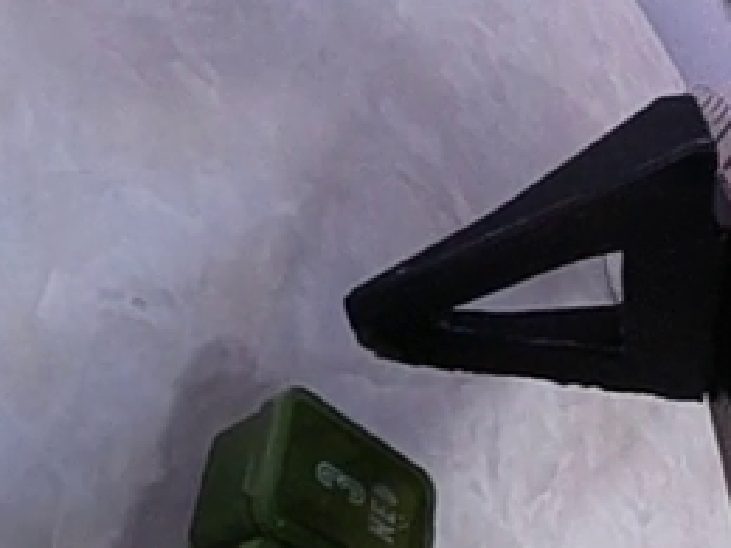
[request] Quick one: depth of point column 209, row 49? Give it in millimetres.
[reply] 238 mm or so.
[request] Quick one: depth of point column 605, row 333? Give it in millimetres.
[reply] 189 mm or so.
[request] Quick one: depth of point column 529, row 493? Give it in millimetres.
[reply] 254 mm or so.
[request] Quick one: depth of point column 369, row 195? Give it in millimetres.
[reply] 259 mm or so.
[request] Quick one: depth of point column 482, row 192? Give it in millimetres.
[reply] 304 mm or so.
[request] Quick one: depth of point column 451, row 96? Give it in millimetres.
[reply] 318 mm or so.
